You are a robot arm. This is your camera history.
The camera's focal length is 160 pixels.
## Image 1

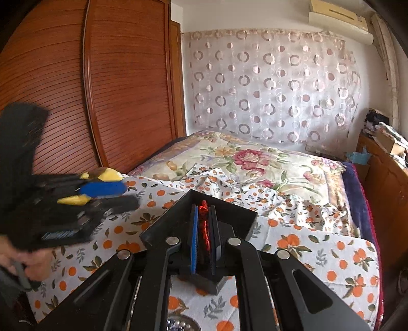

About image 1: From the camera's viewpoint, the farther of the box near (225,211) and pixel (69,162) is pixel (69,162).
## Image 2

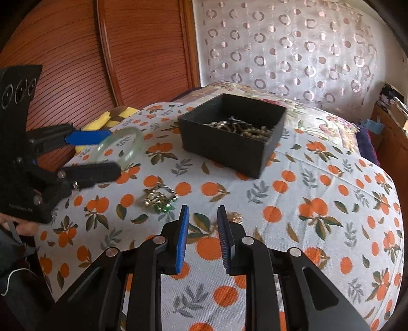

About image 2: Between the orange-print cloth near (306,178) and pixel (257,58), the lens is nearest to the orange-print cloth near (306,178).
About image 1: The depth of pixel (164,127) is 124.5 centimetres.
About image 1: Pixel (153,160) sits 97.0 centimetres from the camera.
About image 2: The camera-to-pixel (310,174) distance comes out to 18.9 centimetres.
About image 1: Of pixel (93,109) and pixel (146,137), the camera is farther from pixel (146,137).
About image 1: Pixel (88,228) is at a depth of 8.9 centimetres.
